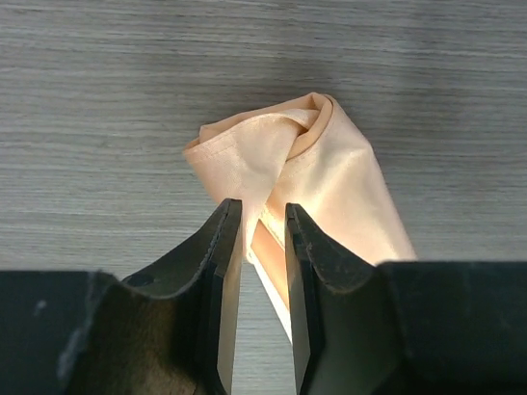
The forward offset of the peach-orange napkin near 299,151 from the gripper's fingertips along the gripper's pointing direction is 1 in.
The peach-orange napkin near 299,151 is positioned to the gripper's right.
